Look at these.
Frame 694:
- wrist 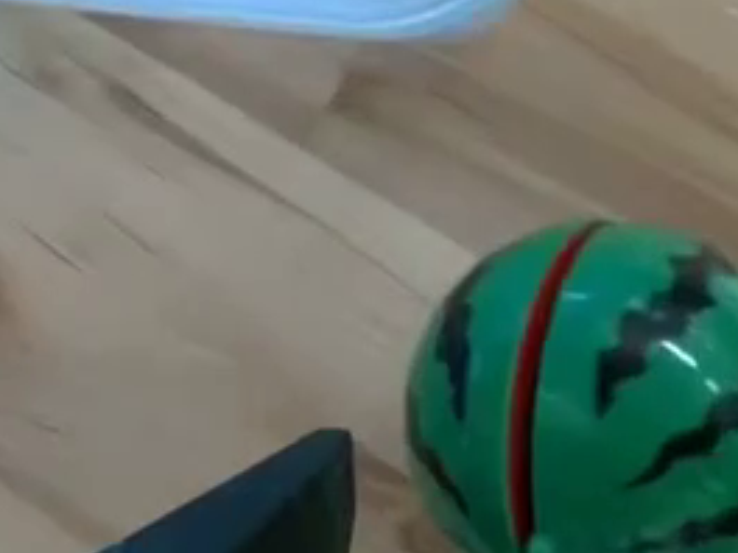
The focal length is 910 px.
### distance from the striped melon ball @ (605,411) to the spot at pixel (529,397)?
10 mm

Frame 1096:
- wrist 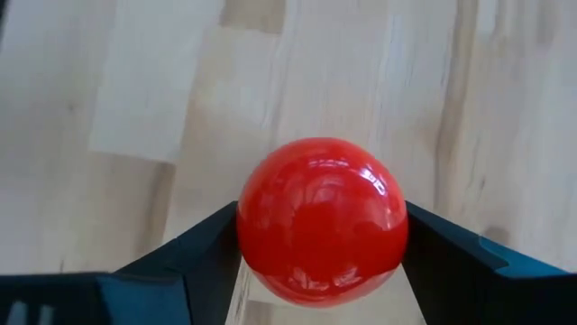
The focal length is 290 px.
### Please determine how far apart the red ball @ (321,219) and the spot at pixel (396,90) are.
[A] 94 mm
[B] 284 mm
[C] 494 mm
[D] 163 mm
[A]

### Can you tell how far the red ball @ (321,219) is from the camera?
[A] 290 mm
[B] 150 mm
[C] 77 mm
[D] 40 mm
[C]

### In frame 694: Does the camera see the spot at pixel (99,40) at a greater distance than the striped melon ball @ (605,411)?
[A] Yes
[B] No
[A]

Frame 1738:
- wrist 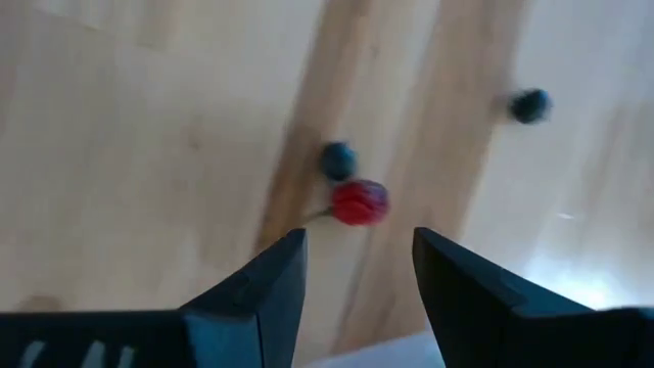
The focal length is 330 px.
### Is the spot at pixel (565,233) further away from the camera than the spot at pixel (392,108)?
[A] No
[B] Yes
[B]

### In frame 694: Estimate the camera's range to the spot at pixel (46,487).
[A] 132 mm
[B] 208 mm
[B]

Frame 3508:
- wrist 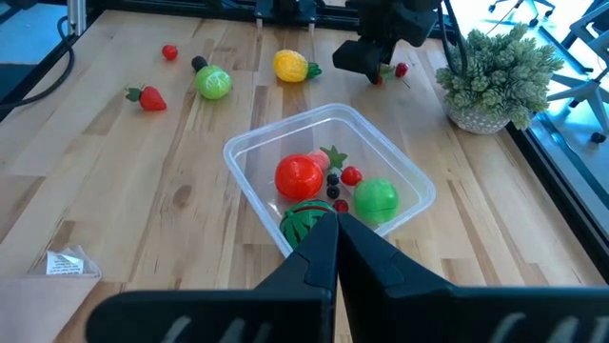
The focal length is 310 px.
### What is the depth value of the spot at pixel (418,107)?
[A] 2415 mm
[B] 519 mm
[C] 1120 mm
[B]

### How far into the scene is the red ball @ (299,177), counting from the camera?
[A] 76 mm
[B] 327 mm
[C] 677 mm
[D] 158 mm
[B]

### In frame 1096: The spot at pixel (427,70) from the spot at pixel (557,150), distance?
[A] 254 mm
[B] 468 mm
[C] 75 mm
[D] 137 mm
[C]

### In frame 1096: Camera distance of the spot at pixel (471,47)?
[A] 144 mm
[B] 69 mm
[A]

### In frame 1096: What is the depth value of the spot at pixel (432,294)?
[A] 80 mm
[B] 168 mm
[A]

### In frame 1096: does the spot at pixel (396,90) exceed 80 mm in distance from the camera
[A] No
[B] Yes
[B]

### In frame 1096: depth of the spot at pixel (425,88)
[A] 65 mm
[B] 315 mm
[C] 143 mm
[C]

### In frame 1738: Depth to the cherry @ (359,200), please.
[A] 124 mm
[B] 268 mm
[A]

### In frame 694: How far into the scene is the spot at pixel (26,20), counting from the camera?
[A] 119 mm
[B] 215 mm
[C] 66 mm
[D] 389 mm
[B]

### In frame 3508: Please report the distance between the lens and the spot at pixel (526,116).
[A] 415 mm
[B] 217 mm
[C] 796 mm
[A]

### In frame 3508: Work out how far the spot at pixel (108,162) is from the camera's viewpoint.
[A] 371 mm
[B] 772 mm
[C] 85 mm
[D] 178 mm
[A]

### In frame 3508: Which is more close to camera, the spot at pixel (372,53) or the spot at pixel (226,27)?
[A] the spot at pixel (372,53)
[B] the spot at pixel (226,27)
[A]

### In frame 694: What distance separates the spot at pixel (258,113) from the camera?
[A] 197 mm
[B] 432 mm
[A]

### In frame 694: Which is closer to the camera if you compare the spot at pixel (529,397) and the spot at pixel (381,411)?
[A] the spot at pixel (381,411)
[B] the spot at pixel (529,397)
[B]

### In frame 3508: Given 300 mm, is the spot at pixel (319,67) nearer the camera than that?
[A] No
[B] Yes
[A]

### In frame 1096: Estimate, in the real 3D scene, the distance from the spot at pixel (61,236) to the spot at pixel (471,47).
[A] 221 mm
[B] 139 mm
[A]

